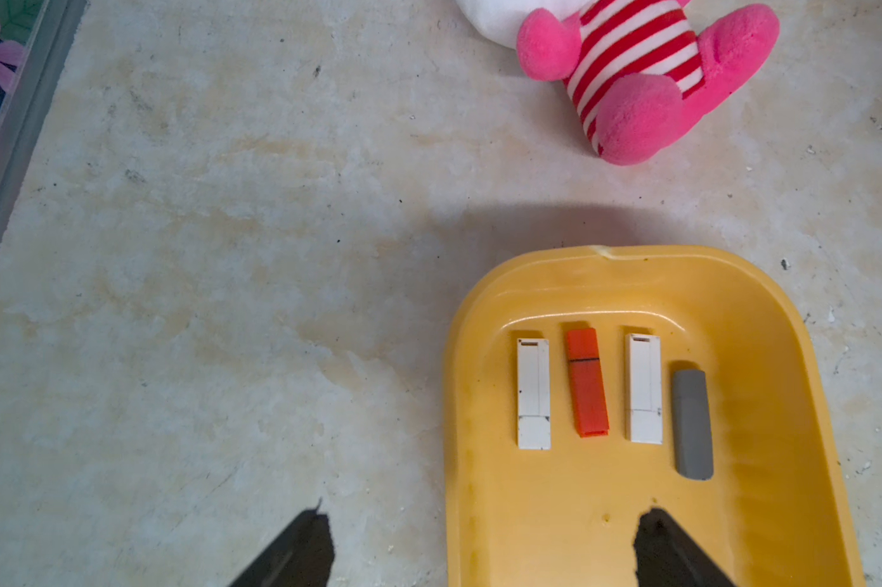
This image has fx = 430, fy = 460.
Tell me the gap between the fingertips and the shallow yellow plastic storage box at (545, 512). Answer in a sentence. From the end effector fingertips to the shallow yellow plastic storage box at (545, 512) it is 147mm.
